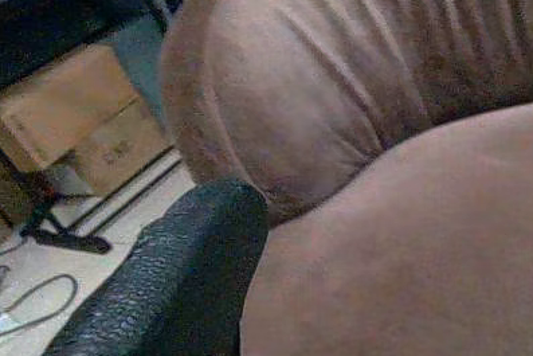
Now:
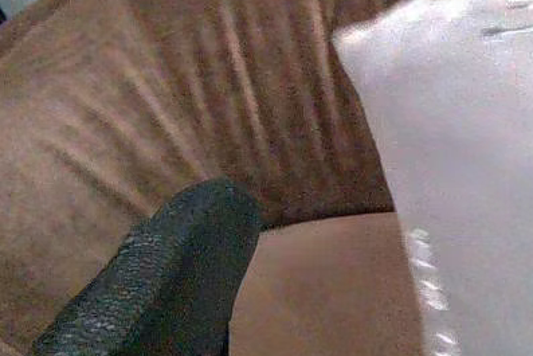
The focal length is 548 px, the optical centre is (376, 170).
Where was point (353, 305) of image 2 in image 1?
out of view
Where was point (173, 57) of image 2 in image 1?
out of view
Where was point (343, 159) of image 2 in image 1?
[531, 35]
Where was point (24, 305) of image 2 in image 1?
[262, 139]
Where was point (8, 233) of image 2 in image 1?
[252, 76]
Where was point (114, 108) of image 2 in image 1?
out of view
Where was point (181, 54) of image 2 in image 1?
out of view
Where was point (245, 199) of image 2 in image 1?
on the gripper
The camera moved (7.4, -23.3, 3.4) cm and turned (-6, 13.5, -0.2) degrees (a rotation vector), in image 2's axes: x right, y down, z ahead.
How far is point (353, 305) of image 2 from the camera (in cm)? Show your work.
In image 1: out of view, so can't triangulate
Estimated depth ≈ 58.4 cm
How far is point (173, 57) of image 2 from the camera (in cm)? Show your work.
In image 1: out of view, so can't triangulate
Estimated depth ≈ 62.6 cm
